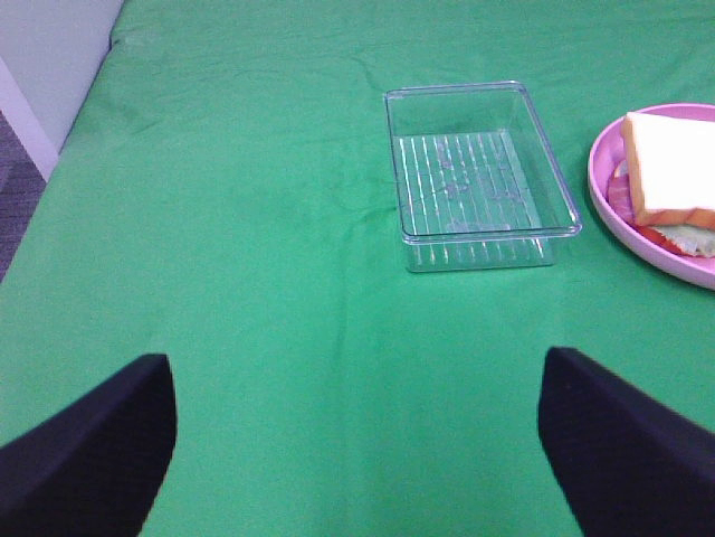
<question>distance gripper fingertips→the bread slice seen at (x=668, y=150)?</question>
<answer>16.8 inches</answer>
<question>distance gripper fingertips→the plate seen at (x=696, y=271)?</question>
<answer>14.8 inches</answer>
